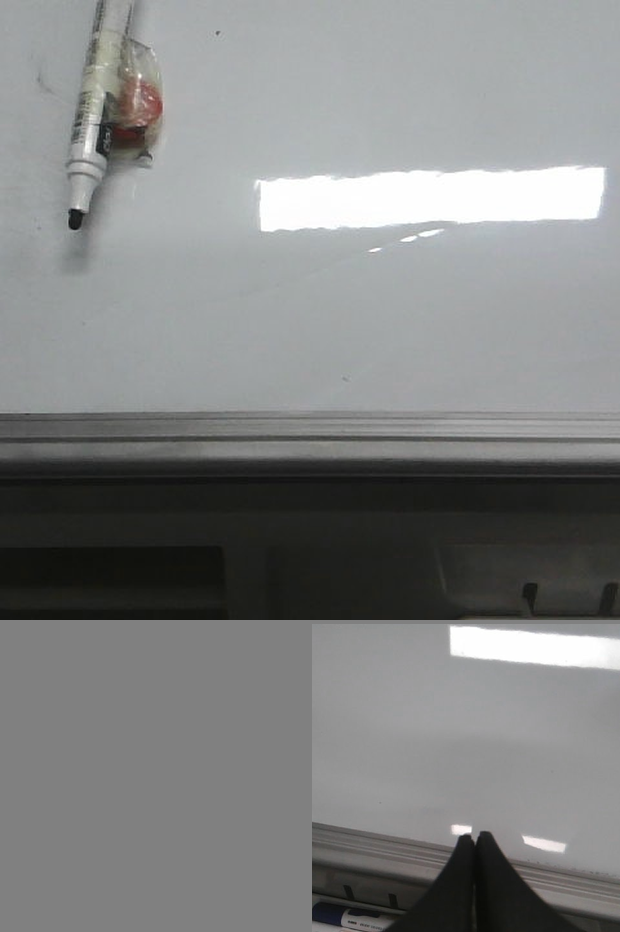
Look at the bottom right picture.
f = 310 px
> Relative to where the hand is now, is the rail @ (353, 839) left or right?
Left.
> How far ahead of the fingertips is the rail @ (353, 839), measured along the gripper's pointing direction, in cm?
11.4 centimetres.
